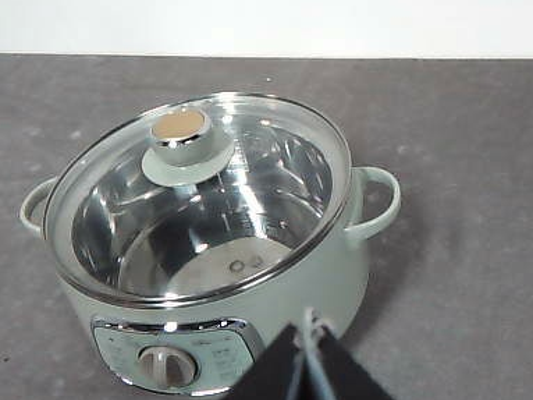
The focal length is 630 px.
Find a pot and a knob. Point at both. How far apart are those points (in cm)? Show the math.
Pot: pixel (206, 223), depth ≈ 59.0 cm
Knob: pixel (169, 367), depth ≈ 42.4 cm
Offset across the image ≈ 9.5 cm
Depth offset = 59.0 - 42.4 = 16.6 cm
Distance = √(offset across the image² + depth offset²) = √(9.5² + 16.6²) = 19.1 cm
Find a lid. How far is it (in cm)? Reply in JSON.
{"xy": [199, 197], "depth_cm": 56.6}
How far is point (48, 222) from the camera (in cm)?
48.7
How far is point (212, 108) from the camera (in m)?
0.543
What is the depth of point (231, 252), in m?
0.596
